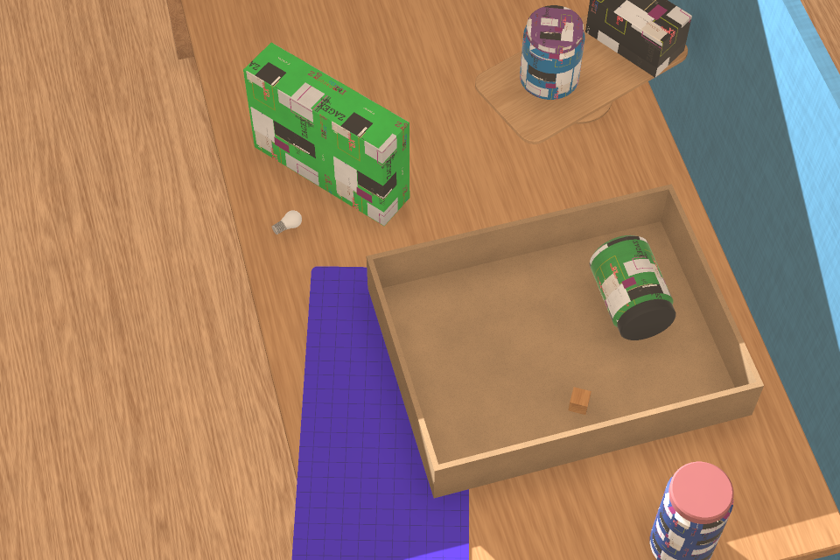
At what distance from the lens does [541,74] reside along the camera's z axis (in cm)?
195.7

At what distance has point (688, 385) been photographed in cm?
184.6

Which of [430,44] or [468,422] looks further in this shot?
[430,44]

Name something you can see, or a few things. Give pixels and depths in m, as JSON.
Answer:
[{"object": "bulb", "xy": [288, 222], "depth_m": 1.956}]

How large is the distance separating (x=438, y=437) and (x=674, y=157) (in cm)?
52.7

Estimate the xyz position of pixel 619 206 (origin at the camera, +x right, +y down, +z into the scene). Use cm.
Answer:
(25.2, -9.3, 191.3)

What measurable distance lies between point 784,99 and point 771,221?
0.622 ft

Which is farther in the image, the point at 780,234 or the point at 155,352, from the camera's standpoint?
the point at 155,352

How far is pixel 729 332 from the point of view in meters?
1.82

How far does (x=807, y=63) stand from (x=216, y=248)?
125.6 centimetres

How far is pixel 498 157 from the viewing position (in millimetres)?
2035

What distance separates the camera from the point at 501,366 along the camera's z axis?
1859 millimetres

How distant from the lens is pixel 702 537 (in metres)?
1.63

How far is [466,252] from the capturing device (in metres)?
1.90

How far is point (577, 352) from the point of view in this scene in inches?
73.62

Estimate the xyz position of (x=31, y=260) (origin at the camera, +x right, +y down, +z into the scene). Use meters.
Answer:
(-0.681, -0.035, 2.659)

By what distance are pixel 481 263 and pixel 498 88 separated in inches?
9.70

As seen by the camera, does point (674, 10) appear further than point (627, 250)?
Yes
